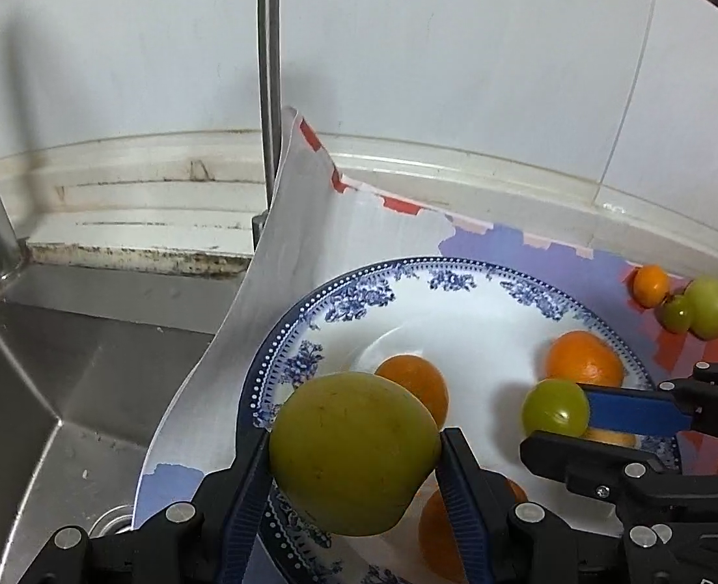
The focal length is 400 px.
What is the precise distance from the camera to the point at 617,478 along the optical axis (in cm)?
9.3

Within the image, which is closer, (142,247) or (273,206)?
(273,206)

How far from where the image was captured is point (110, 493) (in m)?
0.31

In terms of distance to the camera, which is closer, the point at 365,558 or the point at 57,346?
the point at 365,558

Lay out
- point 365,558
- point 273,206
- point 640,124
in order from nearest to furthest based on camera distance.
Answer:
point 365,558
point 273,206
point 640,124

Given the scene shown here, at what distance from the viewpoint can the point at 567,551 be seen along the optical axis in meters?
0.06

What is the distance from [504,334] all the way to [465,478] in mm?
141

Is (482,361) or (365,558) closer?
(365,558)

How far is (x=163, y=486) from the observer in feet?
0.48

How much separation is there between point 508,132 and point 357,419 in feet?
0.78

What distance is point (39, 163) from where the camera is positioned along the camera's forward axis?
28.8 centimetres

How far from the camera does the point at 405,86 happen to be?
0.794 ft

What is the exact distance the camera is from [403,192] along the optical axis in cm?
27.7

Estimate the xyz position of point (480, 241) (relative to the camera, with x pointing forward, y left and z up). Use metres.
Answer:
(0.271, -0.085, 0.036)

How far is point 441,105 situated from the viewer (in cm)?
24.7

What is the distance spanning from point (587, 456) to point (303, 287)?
161 millimetres

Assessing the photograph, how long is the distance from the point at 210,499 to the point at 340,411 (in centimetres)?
4.0

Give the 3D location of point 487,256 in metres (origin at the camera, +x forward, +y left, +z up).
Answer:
(0.263, -0.087, 0.025)

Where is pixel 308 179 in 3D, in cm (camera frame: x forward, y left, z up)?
(20.7, 2.6, 6.0)

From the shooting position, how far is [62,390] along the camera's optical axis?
30.5cm

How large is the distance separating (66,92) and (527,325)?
40.2 cm

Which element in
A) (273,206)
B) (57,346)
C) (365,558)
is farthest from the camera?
(57,346)

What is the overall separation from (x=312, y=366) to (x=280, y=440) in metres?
0.08
